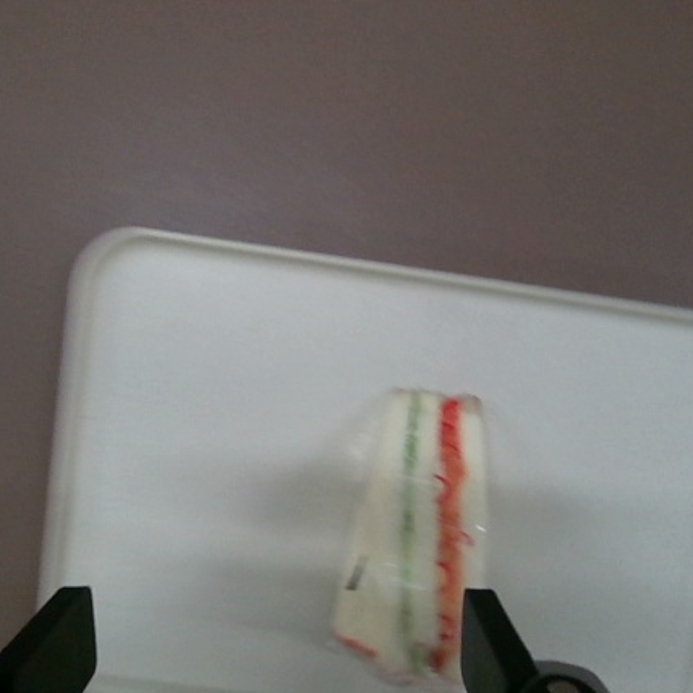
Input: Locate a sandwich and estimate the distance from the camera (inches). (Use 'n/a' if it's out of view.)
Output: (418,543), 13.6 in
